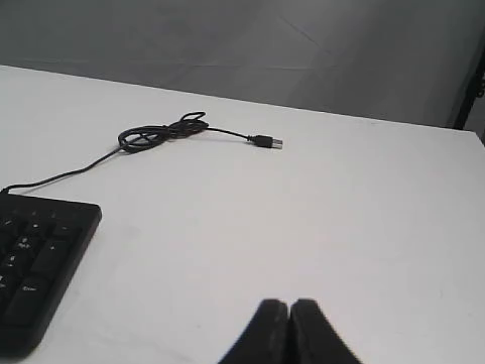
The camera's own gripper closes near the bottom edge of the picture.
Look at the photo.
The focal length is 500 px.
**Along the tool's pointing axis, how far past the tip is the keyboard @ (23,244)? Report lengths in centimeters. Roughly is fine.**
21 cm.

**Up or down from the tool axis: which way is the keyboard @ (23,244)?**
Down.

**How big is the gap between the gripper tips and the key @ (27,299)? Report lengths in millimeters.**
240 mm.

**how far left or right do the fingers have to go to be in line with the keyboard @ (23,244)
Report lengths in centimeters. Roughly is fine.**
Left 17 cm.

